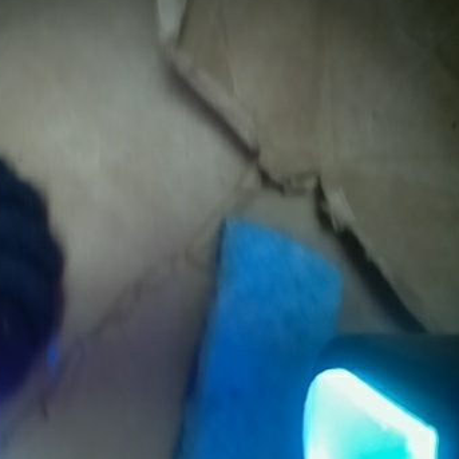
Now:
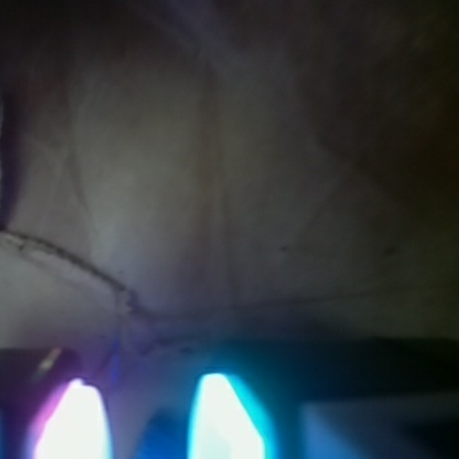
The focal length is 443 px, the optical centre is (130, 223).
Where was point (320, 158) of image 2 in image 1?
[409, 43]
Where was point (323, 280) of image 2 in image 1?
[408, 142]
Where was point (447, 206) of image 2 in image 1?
out of view
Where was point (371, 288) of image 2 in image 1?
[444, 152]
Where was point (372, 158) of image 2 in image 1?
[448, 47]
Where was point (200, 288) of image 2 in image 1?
[313, 139]
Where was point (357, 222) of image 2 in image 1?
[435, 98]
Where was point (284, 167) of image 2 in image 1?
[381, 47]
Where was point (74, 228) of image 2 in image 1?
[221, 69]
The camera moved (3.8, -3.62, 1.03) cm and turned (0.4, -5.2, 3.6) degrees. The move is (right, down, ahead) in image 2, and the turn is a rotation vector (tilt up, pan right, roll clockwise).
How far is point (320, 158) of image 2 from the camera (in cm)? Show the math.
In image 1: (409, 43)
Lens distortion: too large to triangulate
Estimated depth ≈ 9.1 cm
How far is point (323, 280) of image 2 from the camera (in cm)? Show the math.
In image 1: (408, 142)
Lens distortion: too large to triangulate
Estimated depth ≈ 9.1 cm
